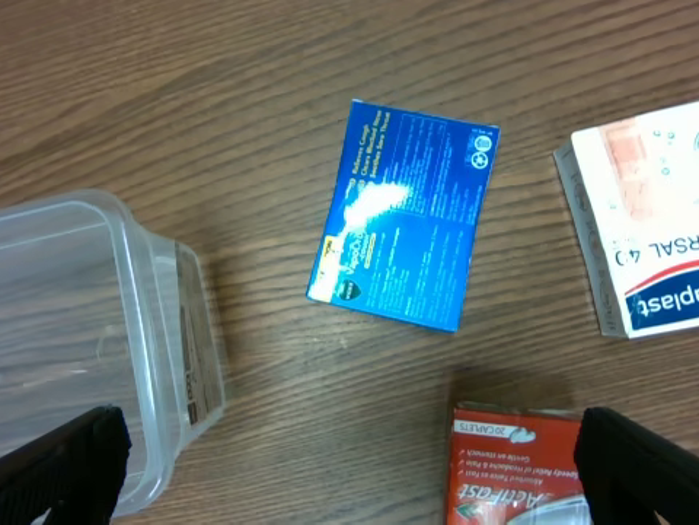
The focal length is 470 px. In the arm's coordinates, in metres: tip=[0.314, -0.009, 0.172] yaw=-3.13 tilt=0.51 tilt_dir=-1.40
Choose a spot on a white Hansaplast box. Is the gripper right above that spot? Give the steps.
White Hansaplast box: pixel (688, 269)
Where the gripper would land: (374, 344)
Offset right in the picture ≈ 0.152 m
Offset up in the picture ≈ 0.042 m
Picture right, in the arm's axes = (cos(yaw), sin(yaw)) = (cos(-3.13), sin(-3.13)) = (-1.000, -0.012)
Picture up, in the arm's axes = (-sin(yaw), cos(yaw)) = (0.012, -1.000)
Move = offset right * picture right + offset up * picture up = 0.152 * (-1.000, -0.012) + 0.042 * (0.012, -1.000) = (-0.151, -0.044) m
New position = tip + move = (0.314, -0.009) + (-0.151, -0.044) = (0.163, -0.053) m
Length of the move = sqrt((-0.151)^2 + (-0.044)^2) = 0.157 m
Lined up (within 0.02 m)? 0.157 >= 0.02, so no
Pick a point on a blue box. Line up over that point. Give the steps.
Blue box: pixel (415, 161)
Where the gripper would land: (374, 344)
Offset right in the picture ≈ 0.022 m
Offset up in the picture ≈ 0.101 m
Picture right, in the arm's axes = (cos(yaw), sin(yaw)) = (cos(-3.13), sin(-3.13)) = (-1.000, -0.012)
Picture up, in the arm's axes = (-sin(yaw), cos(yaw)) = (0.012, -1.000)
Move = offset right * picture right + offset up * picture up = 0.022 * (-1.000, -0.012) + 0.101 * (0.012, -1.000) = (-0.021, -0.101) m
New position = tip + move = (0.314, -0.009) + (-0.021, -0.101) = (0.293, -0.110) m
Length of the move = sqrt((-0.021)^2 + (-0.101)^2) = 0.103 m
Already lined up (within 0.02 m)? 0.103 >= 0.02, so no
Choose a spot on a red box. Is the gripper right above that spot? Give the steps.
Red box: pixel (516, 487)
Where the gripper would land: (374, 344)
Offset right in the picture ≈ 0.071 m
Offset up in the picture ≈ -0.065 m
Picture right, in the arm's axes = (cos(yaw), sin(yaw)) = (cos(-3.13), sin(-3.13)) = (-1.000, -0.012)
Picture up, in the arm's axes = (-sin(yaw), cos(yaw)) = (0.012, -1.000)
Move = offset right * picture right + offset up * picture up = 0.071 * (-1.000, -0.012) + (-0.065) * (0.012, -1.000) = (-0.072, 0.064) m
New position = tip + move = (0.314, -0.009) + (-0.072, 0.064) = (0.242, 0.055) m
Length of the move = sqrt((-0.072)^2 + 0.064^2) = 0.096 m
Lined up (within 0.02 m)? 0.096 >= 0.02, so no
